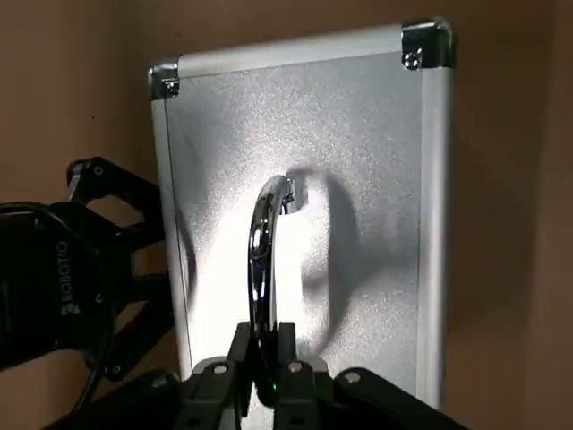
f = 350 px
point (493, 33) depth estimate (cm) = 27
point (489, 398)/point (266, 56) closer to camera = point (266, 56)
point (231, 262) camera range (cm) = 19
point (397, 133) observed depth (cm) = 16
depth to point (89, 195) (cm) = 21
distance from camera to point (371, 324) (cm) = 18
